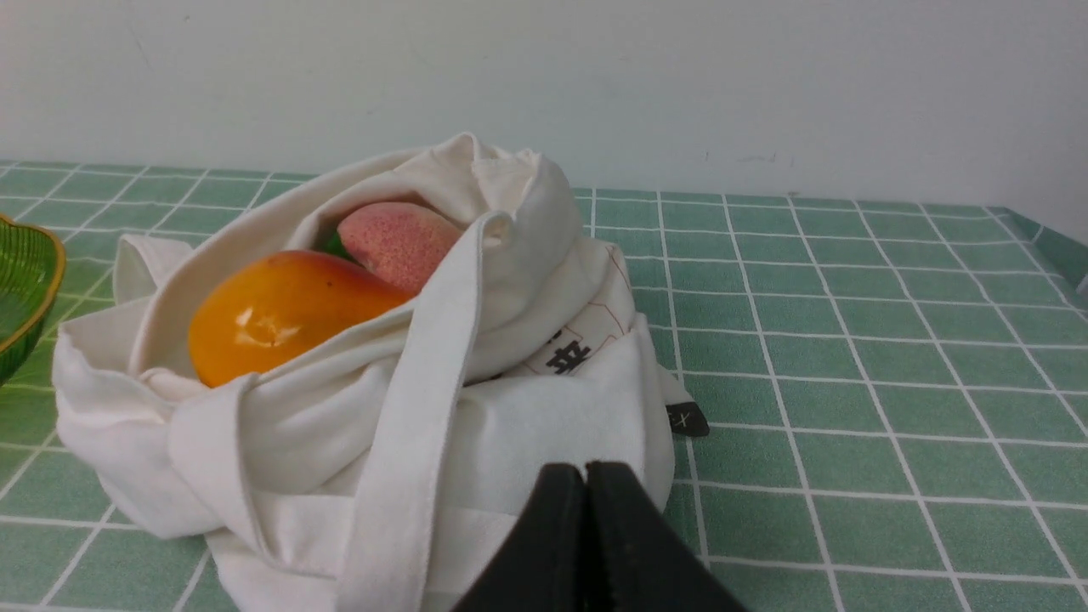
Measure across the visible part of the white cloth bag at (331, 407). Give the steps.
Actual size ≈ 21.8 cm
Edges: (100, 479), (640, 313)
Size in the image = √((640 − 100)² + (479 − 313)²) = 565 px
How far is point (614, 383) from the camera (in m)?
0.290
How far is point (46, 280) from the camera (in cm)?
41.2
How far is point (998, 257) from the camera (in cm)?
52.0
